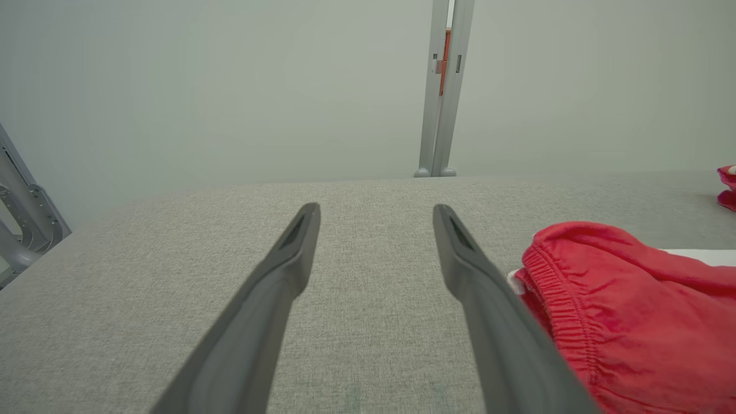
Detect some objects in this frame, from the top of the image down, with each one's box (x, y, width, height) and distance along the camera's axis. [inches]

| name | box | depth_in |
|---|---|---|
| metal frame | [414, 0, 37, 178] | 22.7 |
| metal frame | [431, 0, 44, 177] | 21.3 |

